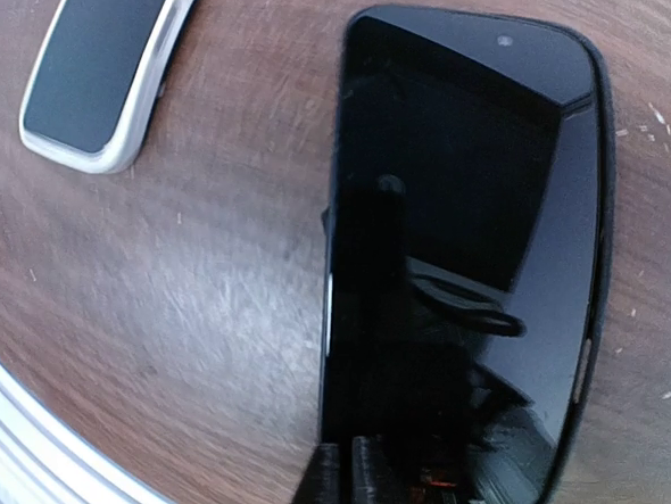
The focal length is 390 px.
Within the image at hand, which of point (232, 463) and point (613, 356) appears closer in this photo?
point (613, 356)

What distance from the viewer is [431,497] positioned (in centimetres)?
9.4

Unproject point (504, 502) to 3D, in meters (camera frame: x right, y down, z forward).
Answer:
(0.050, 0.075, 0.091)

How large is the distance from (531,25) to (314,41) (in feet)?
0.215

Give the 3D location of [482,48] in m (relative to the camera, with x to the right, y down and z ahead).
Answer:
(0.039, -0.054, 0.088)

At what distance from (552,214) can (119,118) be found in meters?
0.134

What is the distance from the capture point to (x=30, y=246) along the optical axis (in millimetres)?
137

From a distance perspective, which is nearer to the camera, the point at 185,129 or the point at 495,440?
the point at 495,440

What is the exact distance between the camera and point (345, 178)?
3.71 inches

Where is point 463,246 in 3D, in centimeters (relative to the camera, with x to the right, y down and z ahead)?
(3.1, -0.1, 9.1)

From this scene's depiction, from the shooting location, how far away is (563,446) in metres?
0.088

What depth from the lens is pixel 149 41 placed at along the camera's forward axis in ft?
0.346

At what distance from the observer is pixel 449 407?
0.306ft

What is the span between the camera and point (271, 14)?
11.0cm

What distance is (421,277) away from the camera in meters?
0.093

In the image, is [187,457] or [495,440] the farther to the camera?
[187,457]

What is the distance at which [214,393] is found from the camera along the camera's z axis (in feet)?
0.394

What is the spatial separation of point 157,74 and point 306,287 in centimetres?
8.8

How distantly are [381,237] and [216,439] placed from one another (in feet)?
0.303

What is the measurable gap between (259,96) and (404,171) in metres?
0.053

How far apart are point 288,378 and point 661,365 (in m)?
0.123
